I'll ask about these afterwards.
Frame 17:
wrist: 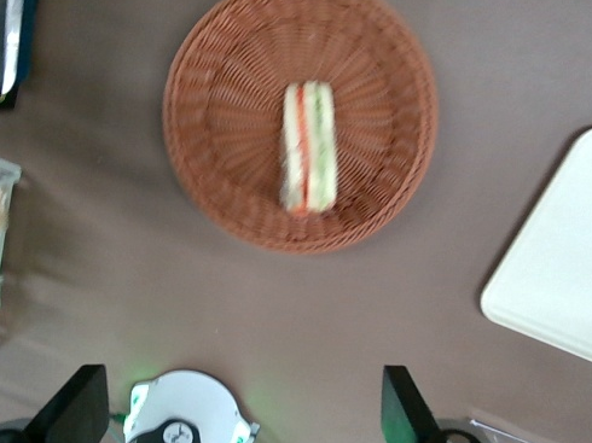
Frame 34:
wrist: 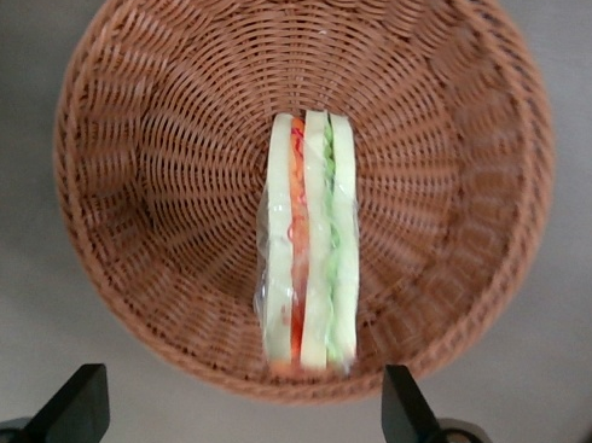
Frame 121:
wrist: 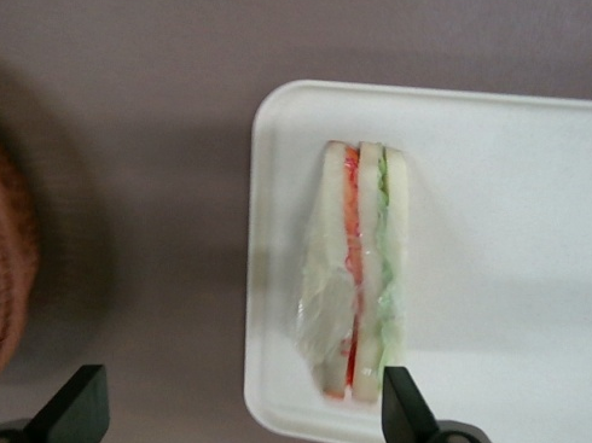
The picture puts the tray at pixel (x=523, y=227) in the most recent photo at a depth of 0.298 m.
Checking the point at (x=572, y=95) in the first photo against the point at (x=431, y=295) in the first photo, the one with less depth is the point at (x=572, y=95) in the first photo.
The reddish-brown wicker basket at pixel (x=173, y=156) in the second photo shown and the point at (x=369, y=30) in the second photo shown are 0.151 m apart.
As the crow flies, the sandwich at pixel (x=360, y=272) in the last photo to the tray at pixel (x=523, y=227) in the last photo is 0.117 m.
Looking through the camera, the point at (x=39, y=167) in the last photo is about 0.343 m away.
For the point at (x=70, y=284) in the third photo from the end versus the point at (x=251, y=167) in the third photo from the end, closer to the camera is the point at (x=251, y=167) in the third photo from the end.
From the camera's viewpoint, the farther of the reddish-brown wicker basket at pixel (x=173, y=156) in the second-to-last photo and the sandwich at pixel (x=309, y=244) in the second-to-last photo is the reddish-brown wicker basket.
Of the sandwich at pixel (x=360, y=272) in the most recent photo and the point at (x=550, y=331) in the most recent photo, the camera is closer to the sandwich at pixel (x=360, y=272) in the most recent photo.
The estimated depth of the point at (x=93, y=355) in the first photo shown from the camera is 0.699 m.
